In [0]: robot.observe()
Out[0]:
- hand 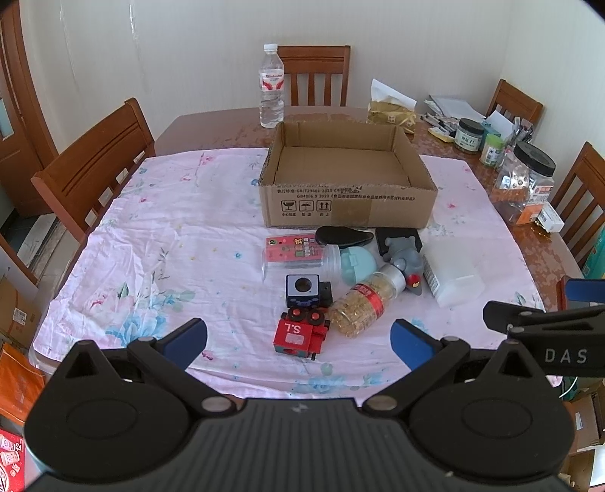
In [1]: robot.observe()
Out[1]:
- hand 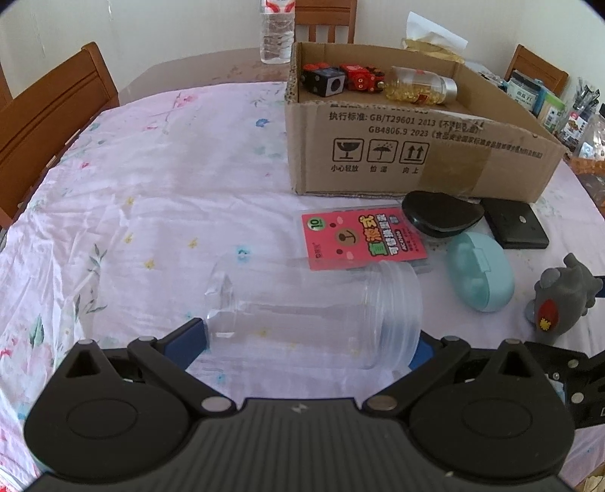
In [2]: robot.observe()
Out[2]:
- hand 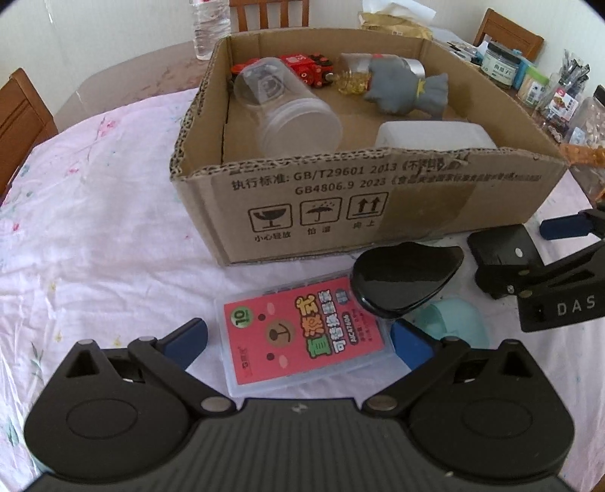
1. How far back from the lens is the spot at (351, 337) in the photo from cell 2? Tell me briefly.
Maybe 13.8 cm.
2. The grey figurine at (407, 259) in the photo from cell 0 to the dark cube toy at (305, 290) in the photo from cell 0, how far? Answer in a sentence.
They're about 12.5 cm apart.
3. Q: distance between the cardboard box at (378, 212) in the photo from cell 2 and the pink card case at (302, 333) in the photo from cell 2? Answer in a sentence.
I'd say 7.3 cm.
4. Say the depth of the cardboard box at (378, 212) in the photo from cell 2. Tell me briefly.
Depth: 14.1 cm.
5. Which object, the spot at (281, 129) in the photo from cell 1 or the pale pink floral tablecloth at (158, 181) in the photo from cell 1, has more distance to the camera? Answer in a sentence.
The spot at (281, 129) in the photo from cell 1 is further.
